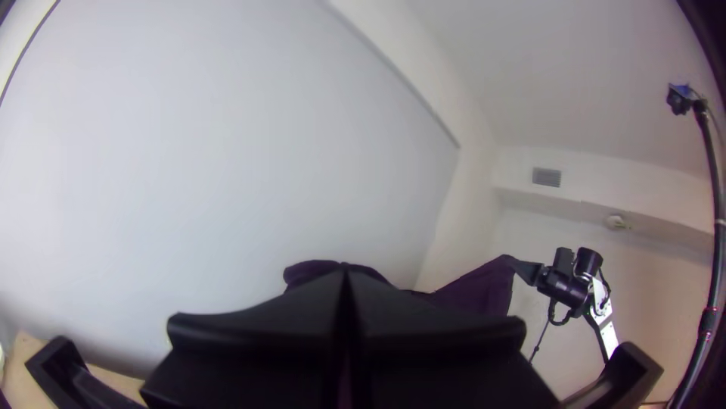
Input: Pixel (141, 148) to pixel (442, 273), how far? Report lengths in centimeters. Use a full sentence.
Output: Going straight from pixel (141, 148) to pixel (442, 273) covers 153.2 centimeters.
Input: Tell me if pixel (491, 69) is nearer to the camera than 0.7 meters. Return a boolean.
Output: false
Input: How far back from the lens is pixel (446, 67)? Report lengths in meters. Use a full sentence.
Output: From the viewpoint of this photo, pixel (446, 67) is 1.236 meters away.
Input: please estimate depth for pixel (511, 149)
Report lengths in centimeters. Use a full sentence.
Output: The range from the camera to pixel (511, 149) is 170.8 centimeters.
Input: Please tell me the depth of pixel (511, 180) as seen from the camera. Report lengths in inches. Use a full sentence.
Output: In this image, the depth of pixel (511, 180) is roughly 64.8 inches.
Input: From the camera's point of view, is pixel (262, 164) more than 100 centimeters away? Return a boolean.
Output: false
